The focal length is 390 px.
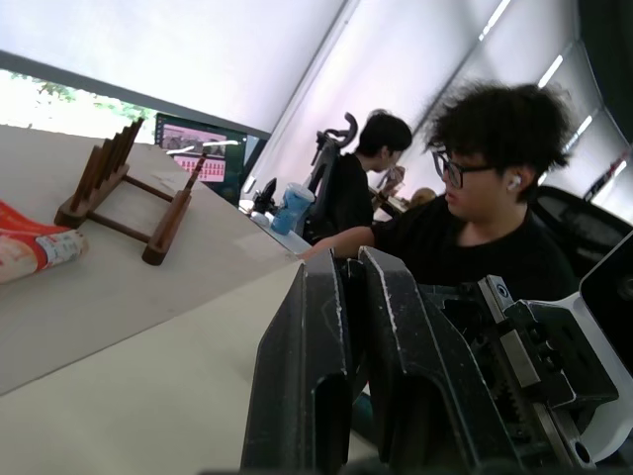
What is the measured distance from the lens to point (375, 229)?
1044 millimetres

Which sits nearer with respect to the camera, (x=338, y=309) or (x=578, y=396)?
(x=338, y=309)

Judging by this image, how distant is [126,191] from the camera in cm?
55.7

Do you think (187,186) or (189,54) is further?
(189,54)

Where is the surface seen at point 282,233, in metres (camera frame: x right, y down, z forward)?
(-0.087, -0.003, 1.194)

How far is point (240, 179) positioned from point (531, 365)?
1.026m

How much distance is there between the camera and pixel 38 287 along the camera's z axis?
334mm

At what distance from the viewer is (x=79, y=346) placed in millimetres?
305

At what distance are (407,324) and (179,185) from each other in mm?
670

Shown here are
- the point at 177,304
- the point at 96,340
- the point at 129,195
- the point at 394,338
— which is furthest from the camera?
the point at 129,195

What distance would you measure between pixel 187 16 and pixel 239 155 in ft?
1.131

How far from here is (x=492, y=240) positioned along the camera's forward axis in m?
0.813

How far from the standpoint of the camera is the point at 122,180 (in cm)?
57.6

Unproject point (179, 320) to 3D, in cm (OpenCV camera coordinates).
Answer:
(-13.1, 8.6, 39.1)

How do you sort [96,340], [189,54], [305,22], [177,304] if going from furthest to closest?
[305,22] > [189,54] > [177,304] > [96,340]

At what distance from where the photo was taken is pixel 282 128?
134.0 centimetres

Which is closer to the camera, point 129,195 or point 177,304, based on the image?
point 177,304

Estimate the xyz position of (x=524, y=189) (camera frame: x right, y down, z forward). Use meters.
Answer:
(0.407, -0.084, 0.735)

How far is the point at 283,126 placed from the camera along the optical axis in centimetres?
133.8

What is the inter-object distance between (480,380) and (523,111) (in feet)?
2.403

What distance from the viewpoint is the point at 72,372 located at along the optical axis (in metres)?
0.283

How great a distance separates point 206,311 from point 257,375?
38.2 centimetres

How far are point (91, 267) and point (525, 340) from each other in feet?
1.277
